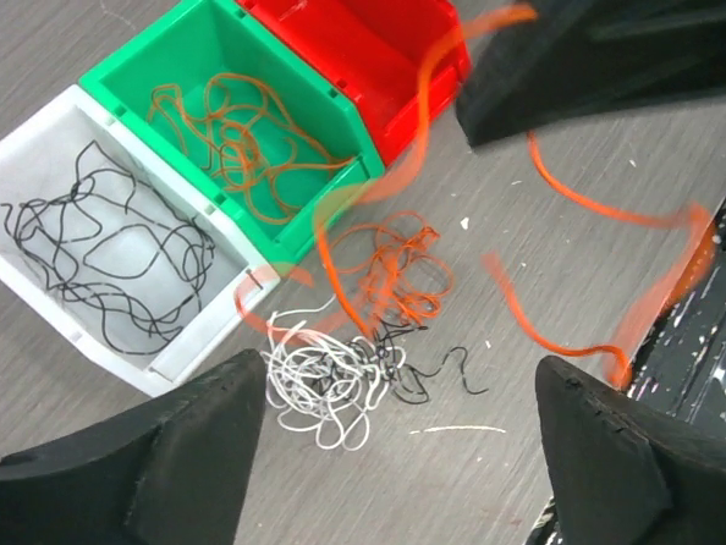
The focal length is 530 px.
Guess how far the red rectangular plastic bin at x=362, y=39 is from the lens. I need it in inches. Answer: Looks like 18.8 inches.
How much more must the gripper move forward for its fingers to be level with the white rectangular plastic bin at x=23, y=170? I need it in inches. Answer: 8.0 inches along the approach axis.
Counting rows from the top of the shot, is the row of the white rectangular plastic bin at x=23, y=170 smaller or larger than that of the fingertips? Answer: The row number is smaller for the white rectangular plastic bin at x=23, y=170.
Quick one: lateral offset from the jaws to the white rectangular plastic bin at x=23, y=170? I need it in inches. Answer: That's 9.8 inches to the left.
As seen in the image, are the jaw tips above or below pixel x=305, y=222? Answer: The jaw tips appear below pixel x=305, y=222 in the image.
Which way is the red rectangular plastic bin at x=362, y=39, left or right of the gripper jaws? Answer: Left, no doubt.
